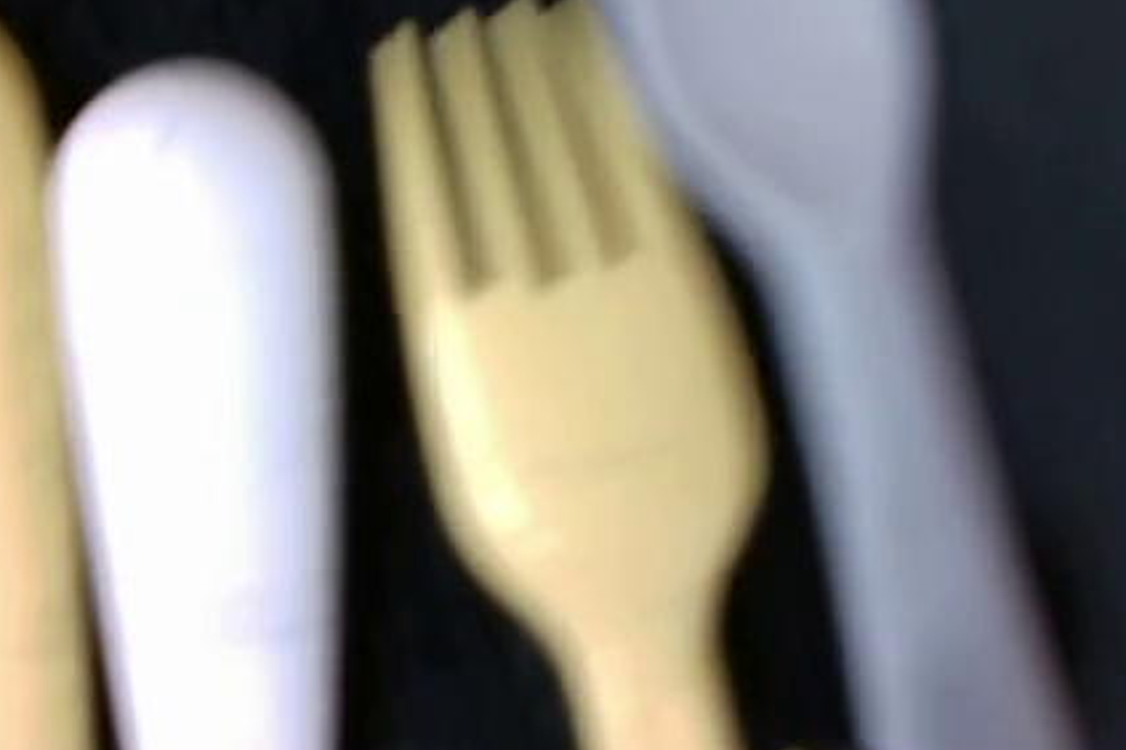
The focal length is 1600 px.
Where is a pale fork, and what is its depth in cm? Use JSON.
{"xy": [581, 384], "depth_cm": 12.6}
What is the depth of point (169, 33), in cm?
12.4
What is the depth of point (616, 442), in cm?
12.7
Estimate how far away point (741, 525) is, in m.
0.132
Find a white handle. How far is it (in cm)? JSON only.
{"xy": [954, 676], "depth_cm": 14.6}
